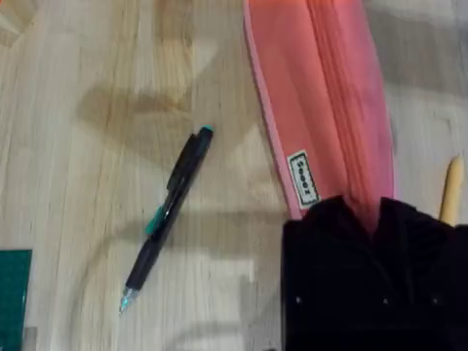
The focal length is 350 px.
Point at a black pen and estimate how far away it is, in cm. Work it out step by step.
Position in the image: (166, 219)
Endpoints: (120, 310), (205, 126)
Apparent size = sqrt((205 - 120)^2 + (310 - 126)^2) = 203 px
Physical size ≈ 14.6 cm
Distance from the camera = focal length * physical size / apparent size = 350 * 14.6 / 203 = 25.2 cm
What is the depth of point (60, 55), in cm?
29.0
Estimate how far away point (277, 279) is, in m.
0.260
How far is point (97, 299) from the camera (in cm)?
25.1
